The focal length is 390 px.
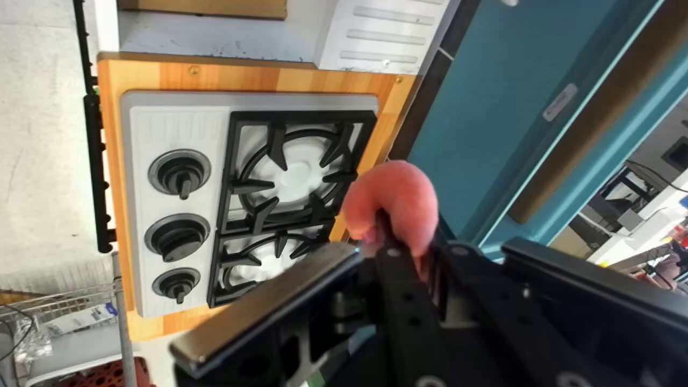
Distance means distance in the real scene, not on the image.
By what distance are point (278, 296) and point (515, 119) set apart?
22.5cm

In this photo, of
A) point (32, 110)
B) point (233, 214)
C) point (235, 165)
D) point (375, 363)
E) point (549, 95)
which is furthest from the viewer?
point (32, 110)

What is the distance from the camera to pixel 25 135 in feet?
2.626

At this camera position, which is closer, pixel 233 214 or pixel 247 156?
pixel 247 156

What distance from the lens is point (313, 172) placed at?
382 mm

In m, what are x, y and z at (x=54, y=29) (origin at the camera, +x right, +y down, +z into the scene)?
(-0.512, -0.291, 0.698)

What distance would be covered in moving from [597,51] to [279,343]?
22.3 cm

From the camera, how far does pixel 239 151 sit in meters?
0.326

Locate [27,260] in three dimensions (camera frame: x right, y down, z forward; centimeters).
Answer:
(-81.4, 17.2, 101.8)

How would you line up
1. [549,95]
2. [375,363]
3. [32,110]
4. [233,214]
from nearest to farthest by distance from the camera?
[375,363], [549,95], [233,214], [32,110]

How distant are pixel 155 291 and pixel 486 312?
395mm

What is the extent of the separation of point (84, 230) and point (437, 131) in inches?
40.48

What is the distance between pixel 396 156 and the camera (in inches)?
16.61

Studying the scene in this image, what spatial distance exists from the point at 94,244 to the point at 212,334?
1.185 meters

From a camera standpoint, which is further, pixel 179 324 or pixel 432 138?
pixel 179 324

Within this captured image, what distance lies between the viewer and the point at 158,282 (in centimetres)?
39.9

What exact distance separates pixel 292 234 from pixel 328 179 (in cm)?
8.2

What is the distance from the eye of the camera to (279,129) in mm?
315

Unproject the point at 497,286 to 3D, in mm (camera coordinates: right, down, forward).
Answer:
(39, 24, 100)

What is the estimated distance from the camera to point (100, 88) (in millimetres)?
263

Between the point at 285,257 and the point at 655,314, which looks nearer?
the point at 655,314

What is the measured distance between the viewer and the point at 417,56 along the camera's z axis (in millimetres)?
356

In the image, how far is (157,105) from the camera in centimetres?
27.3
